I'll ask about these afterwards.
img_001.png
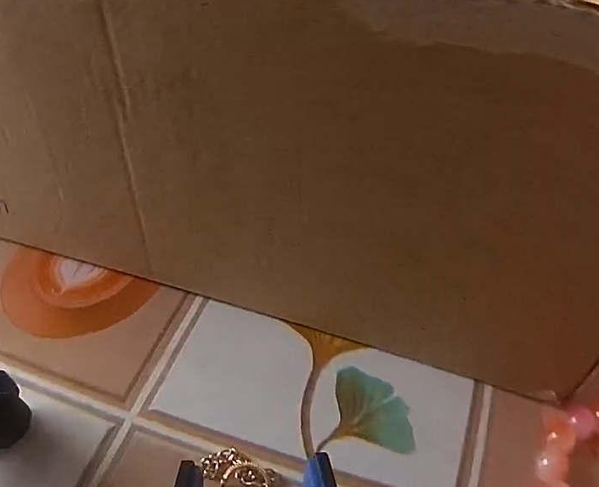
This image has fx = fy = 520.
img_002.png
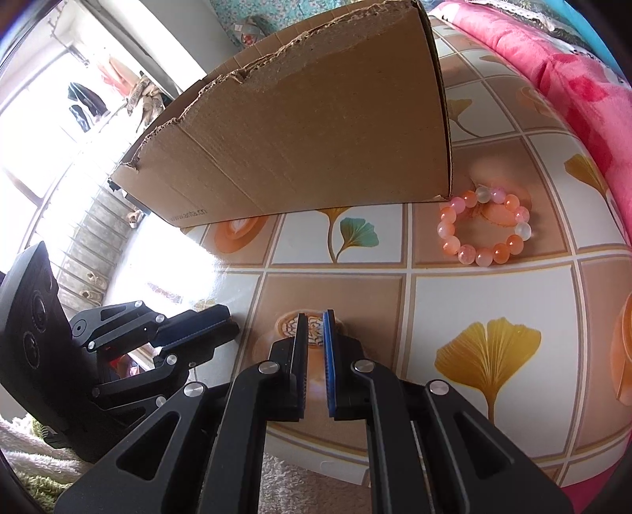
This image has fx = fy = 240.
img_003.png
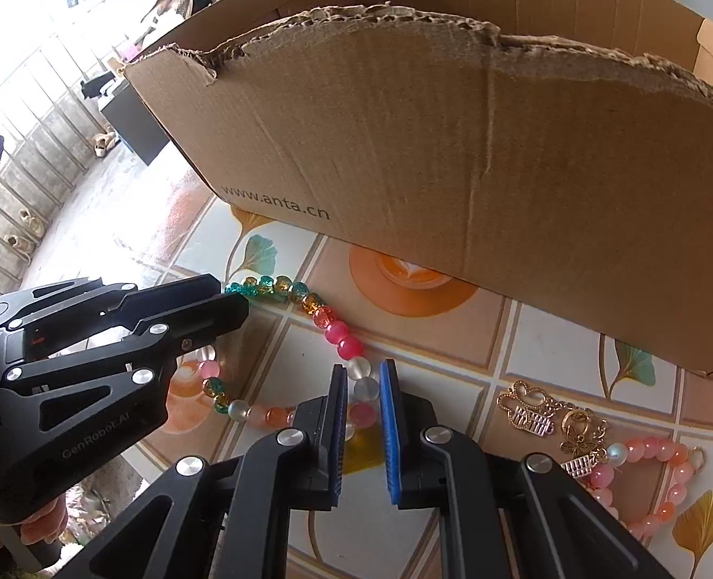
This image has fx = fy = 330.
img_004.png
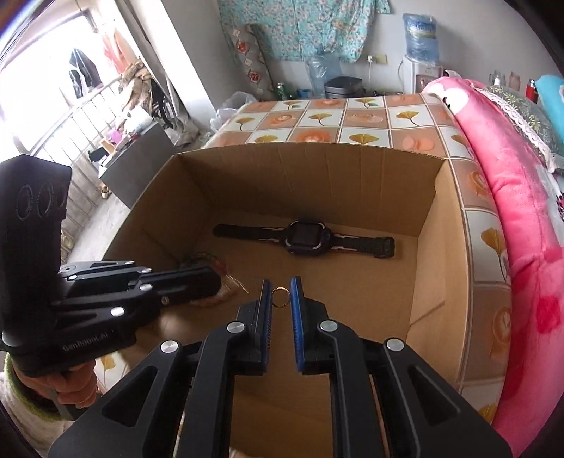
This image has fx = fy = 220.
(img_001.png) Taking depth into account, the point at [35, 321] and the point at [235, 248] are 3.0 in apart.
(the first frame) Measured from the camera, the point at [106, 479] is 4.8 in away.
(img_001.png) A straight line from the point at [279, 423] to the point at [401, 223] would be 2.5 in long.
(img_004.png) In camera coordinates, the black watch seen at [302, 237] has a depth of 9.5 in.
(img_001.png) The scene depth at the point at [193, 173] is 5.3 in.
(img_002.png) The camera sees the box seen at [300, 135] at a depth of 4.4 in.
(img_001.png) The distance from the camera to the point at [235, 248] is 5.9 in.
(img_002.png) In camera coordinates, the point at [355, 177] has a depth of 5.3 in.
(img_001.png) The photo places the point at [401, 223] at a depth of 4.8 in.
